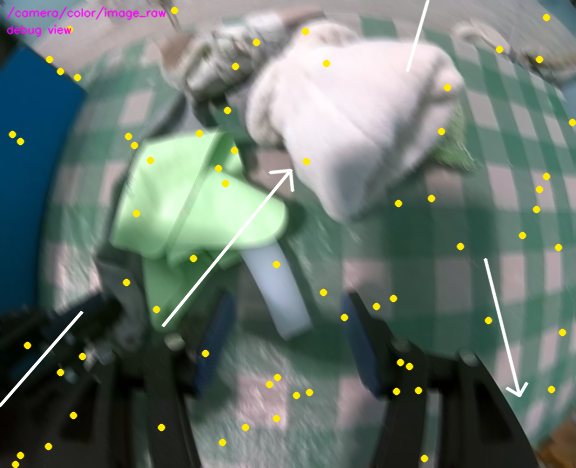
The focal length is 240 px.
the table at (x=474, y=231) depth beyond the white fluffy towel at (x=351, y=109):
6.1 cm
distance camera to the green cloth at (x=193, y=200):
12.2 cm
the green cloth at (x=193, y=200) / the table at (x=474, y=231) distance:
17.9 cm
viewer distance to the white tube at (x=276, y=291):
12.5 cm
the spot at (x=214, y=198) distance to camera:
12.3 cm
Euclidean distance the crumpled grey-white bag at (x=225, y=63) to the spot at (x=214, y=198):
8.9 cm
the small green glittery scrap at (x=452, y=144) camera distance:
12.5 cm
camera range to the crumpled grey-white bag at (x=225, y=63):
12.3 cm
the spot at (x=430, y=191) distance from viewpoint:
14.0 cm
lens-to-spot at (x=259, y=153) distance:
15.2 cm
